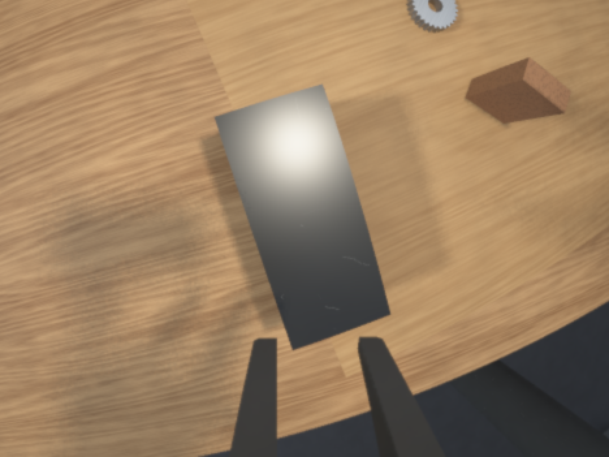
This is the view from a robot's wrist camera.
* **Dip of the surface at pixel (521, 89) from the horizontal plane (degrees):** 90
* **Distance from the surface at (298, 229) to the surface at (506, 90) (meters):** 0.140
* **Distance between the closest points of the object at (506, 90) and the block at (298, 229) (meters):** 0.103
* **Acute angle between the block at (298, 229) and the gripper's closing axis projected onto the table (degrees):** 72
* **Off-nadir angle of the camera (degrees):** 12
